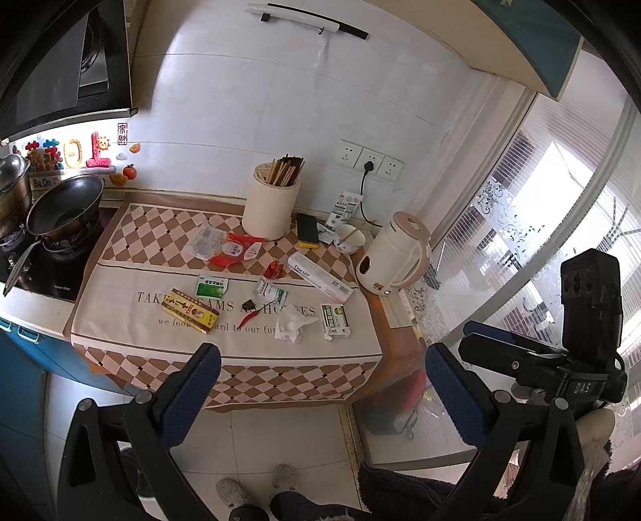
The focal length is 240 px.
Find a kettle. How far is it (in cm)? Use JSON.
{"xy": [395, 256], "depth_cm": 65.0}
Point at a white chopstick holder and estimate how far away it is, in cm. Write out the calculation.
Position in the image: (270, 209)
Edge pixels: (246, 196), (293, 208)
Apparent span = sqrt((293 - 246)^2 + (208 - 196)^2) = 49 px
Physical span: about 14.2 cm
Distance = focal length * physical span / apparent span = 240 * 14.2 / 49 = 69.6 cm
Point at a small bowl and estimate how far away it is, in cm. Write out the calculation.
Position in the image: (353, 240)
Edge pixels: (335, 230), (360, 248)
Apparent span = sqrt((360 - 335)^2 + (248 - 230)^2) = 31 px
Physical span: about 10.8 cm
Distance = focal length * physical span / apparent span = 240 * 10.8 / 31 = 83.6 cm
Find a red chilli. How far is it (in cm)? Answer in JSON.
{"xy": [252, 315], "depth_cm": 55.3}
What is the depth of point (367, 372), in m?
0.634
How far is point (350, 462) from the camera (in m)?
0.920
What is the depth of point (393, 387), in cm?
90.2
